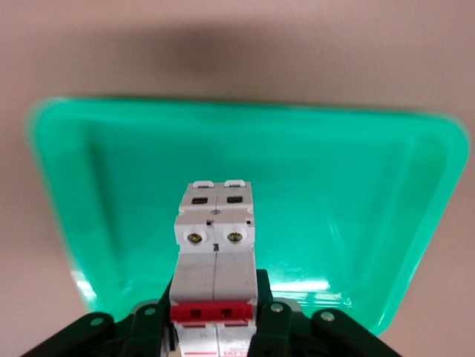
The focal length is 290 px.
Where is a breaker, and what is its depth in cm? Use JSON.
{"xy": [213, 289], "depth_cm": 11.7}
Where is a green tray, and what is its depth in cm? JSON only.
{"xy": [353, 186], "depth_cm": 26.2}
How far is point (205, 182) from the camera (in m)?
0.162
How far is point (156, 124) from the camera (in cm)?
24.0
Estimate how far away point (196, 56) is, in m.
0.214
